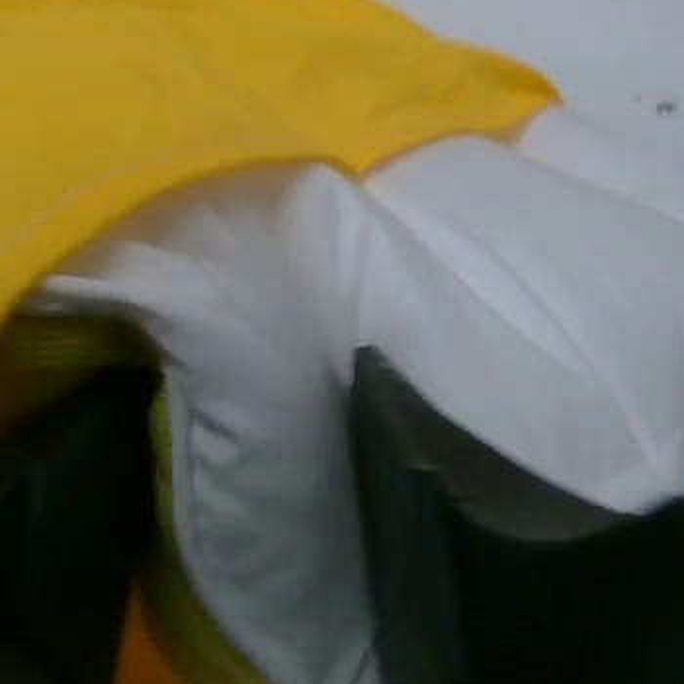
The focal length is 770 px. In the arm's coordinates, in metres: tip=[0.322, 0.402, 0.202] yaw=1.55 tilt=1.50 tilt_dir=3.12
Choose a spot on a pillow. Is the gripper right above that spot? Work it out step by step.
Pillow: pixel (579, 333)
Going straight down, the gripper lands at: (253, 364)
Gap right in the image ≈ 0.075 m
Gap up in the image ≈ 0.023 m
Image right, in the arm's axes = (cos(yaw), sin(yaw)) = (cos(1.55), sin(1.55)) = (0.021, 1.000)
Image up, in the arm's axes = (-sin(yaw), cos(yaw)) = (-1.000, 0.021)
Move = gap right × image right + gap up × image up = 0.075 × (0.021, 1.000) + 0.023 × (-1.000, 0.021) = (-0.021, 0.075) m
Goal = tip + move = (0.322, 0.402) + (-0.021, 0.075) = (0.301, 0.477) m
Distance to move = √((-0.021)² + 0.075²) = 0.078 m
Lined up (within 0.02 m)? 0.078 ≥ 0.02, so no
